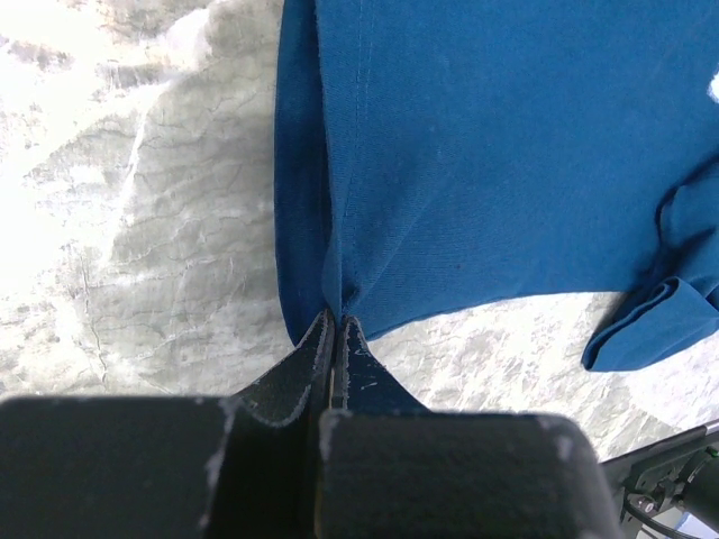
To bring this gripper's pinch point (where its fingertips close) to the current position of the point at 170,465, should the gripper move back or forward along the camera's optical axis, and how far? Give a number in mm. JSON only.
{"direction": "back", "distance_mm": 118}

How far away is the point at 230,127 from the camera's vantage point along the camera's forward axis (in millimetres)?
154

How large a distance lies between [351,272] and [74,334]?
0.104m

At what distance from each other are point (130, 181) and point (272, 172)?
1.91 inches

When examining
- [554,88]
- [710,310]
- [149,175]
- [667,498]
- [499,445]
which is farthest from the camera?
[667,498]

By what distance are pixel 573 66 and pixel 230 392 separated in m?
0.219

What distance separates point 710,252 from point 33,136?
1.181ft

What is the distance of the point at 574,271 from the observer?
26.0 centimetres

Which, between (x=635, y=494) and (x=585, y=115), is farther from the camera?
(x=635, y=494)

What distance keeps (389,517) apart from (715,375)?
1.653ft

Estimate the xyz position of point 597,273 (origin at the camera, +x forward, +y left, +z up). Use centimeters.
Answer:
(27.0, -14.8, -0.1)

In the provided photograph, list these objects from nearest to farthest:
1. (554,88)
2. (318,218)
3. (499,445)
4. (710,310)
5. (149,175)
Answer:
(499,445), (149,175), (318,218), (554,88), (710,310)

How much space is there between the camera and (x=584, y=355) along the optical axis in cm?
29.5

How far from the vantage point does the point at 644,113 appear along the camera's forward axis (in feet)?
0.791

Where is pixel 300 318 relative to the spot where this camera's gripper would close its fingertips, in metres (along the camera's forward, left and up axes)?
(0.036, 0.018, -0.002)

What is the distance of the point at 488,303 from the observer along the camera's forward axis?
9.43 inches

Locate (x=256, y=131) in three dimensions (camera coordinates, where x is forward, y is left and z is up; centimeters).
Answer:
(15.9, 3.7, 5.1)

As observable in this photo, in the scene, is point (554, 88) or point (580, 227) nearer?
point (554, 88)

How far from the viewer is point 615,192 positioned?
0.829 feet

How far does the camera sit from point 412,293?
20.9 cm

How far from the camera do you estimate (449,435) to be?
3.2 centimetres

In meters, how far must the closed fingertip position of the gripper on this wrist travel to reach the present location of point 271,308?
0.046

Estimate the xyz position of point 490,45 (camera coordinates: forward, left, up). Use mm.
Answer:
(184, -56, 96)

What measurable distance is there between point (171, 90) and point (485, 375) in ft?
0.707

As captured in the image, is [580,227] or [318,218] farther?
[580,227]

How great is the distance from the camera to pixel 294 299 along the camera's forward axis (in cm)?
18.2

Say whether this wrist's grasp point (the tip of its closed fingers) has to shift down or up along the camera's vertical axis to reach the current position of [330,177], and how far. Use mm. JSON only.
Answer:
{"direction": "up", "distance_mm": 55}
